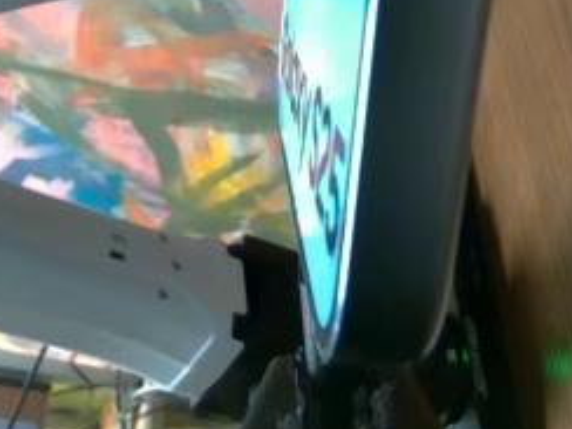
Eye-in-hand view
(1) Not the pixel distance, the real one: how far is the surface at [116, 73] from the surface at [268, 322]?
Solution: 778 millimetres
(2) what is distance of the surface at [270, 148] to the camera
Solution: 1228 millimetres
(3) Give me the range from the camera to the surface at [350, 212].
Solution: 54 millimetres
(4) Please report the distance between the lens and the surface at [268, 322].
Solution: 378 millimetres
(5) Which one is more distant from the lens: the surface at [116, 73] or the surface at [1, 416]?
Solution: the surface at [1, 416]
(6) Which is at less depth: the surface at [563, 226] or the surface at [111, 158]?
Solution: the surface at [563, 226]
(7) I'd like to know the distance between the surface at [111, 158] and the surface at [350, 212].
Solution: 1230 millimetres
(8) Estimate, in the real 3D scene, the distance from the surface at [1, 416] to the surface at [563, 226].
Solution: 1509 millimetres
